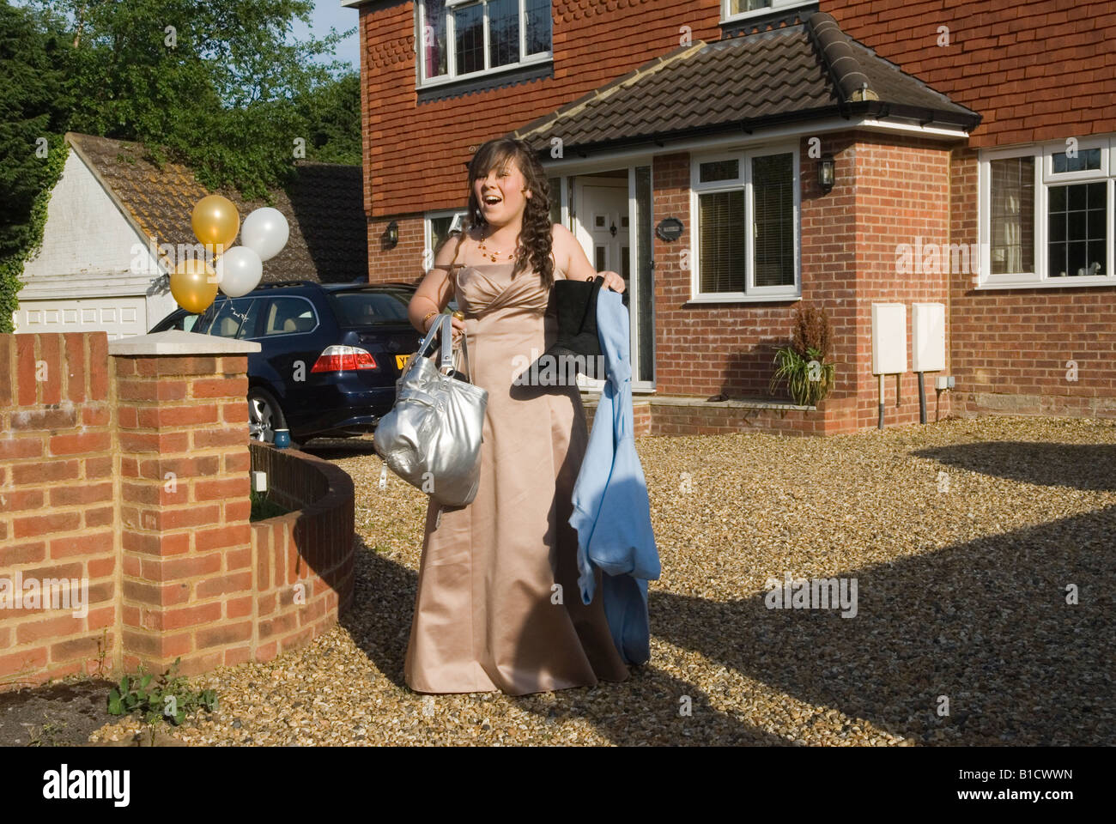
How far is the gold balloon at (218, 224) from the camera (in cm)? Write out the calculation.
Opposite edges: (215, 194), (215, 253)
Physical size ~ 34.2 cm
Apparent size = 253 - 194 = 59 px
Focal length ~ 1200 px
Depth = focal length * physical size / apparent size = 1200 * 34.2 / 59 = 695.6 cm
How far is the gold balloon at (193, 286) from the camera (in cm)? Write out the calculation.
Opposite edges: (194, 259), (194, 313)
Physical size ~ 29.4 cm
Apparent size = 313 - 259 = 54 px
Depth = focal length * physical size / apparent size = 1200 * 29.4 / 54 = 653.3 cm
